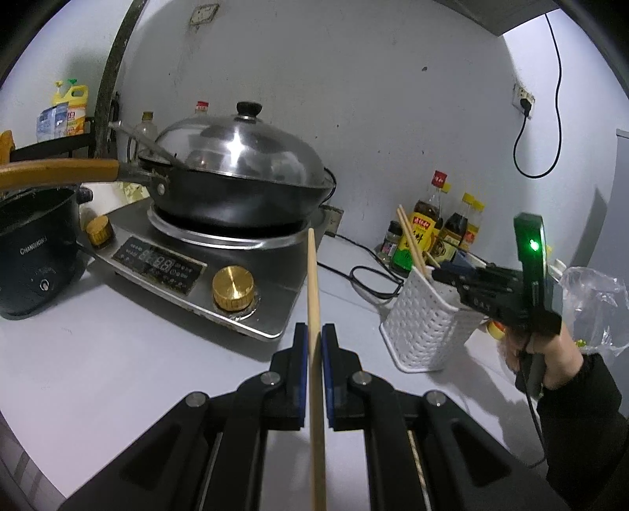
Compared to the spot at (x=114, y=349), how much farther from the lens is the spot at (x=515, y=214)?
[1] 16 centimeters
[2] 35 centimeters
2
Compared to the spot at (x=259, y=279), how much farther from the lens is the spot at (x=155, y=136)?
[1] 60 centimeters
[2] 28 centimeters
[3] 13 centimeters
2
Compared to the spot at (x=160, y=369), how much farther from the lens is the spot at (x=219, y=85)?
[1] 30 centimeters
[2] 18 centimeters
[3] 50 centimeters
1
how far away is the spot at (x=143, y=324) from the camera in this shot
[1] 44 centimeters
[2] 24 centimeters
2
